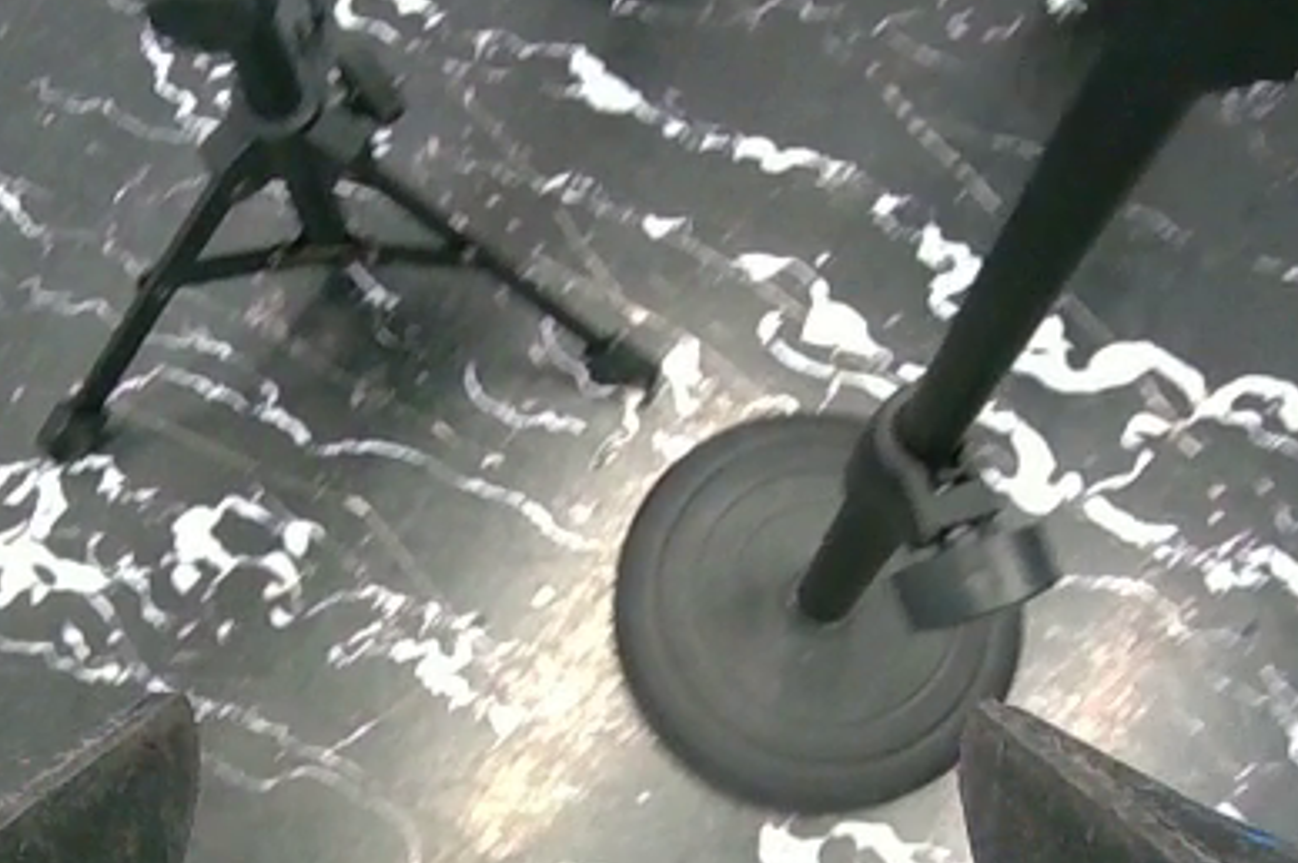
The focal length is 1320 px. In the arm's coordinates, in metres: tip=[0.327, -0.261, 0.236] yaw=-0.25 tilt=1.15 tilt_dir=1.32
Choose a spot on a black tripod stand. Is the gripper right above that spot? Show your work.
Black tripod stand: pixel (319, 102)
Spot straight below the gripper: (585, 859)
Gap right in the picture ≈ -0.067 m
Gap up in the picture ≈ 0.176 m
Picture right, in the arm's axes = (cos(yaw), sin(yaw)) = (cos(-0.25), sin(-0.25)) = (0.969, -0.247)
Picture up, in the arm's axes = (-sin(yaw), cos(yaw)) = (0.247, 0.969)
Move = gap right · picture right + gap up · picture up = -0.067 · (0.969, -0.247) + 0.176 · (0.247, 0.969) = (-0.021, 0.187) m
Goal = tip + move = (0.327, -0.261) + (-0.021, 0.187) = (0.306, -0.074) m
Distance to move = √((-0.021)² + 0.187²) = 0.188 m
Lined up (within 0.02 m)? 0.188 ≥ 0.02, so no
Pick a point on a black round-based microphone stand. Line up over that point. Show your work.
Black round-based microphone stand: pixel (807, 694)
Spot straight below the gripper: (585, 859)
Gap right in the picture ≈ 0.060 m
Gap up in the picture ≈ 0.043 m
Picture right, in the arm's axes = (cos(yaw), sin(yaw)) = (cos(-0.25), sin(-0.25)) = (0.969, -0.247)
Picture up, in the arm's axes = (-sin(yaw), cos(yaw)) = (0.247, 0.969)
Move = gap right · picture right + gap up · picture up = 0.060 · (0.969, -0.247) + 0.043 · (0.247, 0.969) = (0.069, 0.027) m
Goal = tip + move = (0.327, -0.261) + (0.069, 0.027) = (0.396, -0.234) m
Distance to move = √(0.069² + 0.027²) = 0.074 m
Already lined up (within 0.02 m)? 0.074 ≥ 0.02, so no
